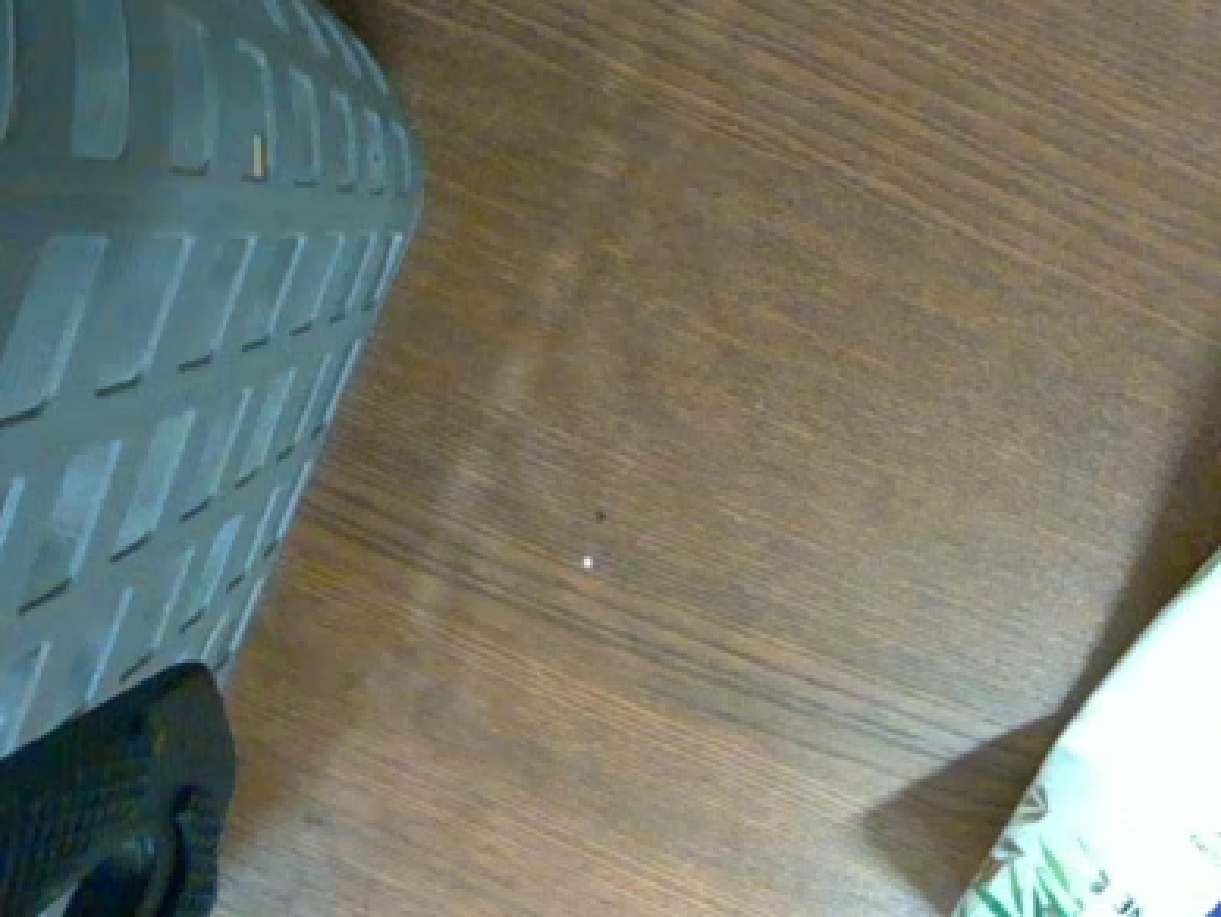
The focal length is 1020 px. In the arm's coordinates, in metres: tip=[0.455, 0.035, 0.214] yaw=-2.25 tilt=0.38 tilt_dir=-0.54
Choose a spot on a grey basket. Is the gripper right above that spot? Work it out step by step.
Grey basket: pixel (80, 183)
Spot straight below the gripper: (778, 407)
Error right in the image ≈ -0.083 m
Error up in the image ≈ 0.051 m
Image right, in the arm's axes = (cos(yaw), sin(yaw)) = (cos(-2.25), sin(-2.25)) = (-0.628, -0.778)
Image up, in the arm's axes = (-sin(yaw), cos(yaw)) = (0.778, -0.628)
Move = error right * image right + error up * image up = -0.083 * (-0.628, -0.778) + 0.051 * (0.778, -0.628) = (0.092, 0.033) m
New position = tip + move = (0.455, 0.035) + (0.092, 0.033) = (0.547, 0.068) m
Length of the move = sqrt(0.092^2 + 0.033^2) = 0.098 m
Lined up (within 0.02 m)? 0.098 >= 0.02, so no
